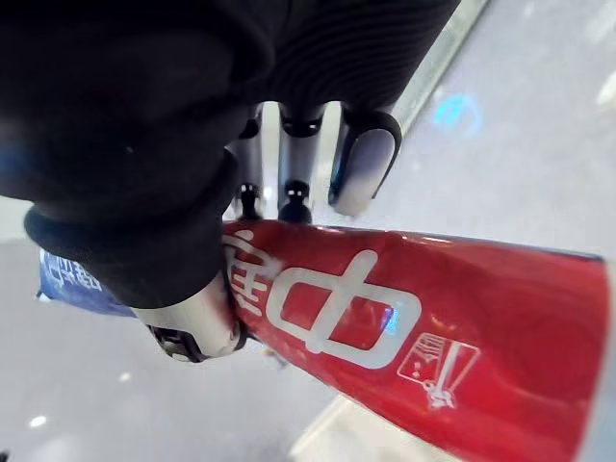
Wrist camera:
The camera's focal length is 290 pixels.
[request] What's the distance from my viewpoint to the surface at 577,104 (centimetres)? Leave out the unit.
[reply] 30.8
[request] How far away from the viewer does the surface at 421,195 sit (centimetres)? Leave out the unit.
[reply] 45.1
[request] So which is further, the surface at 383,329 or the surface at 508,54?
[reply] surface at 508,54
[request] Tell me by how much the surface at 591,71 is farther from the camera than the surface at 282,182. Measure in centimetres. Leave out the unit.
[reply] 16.6
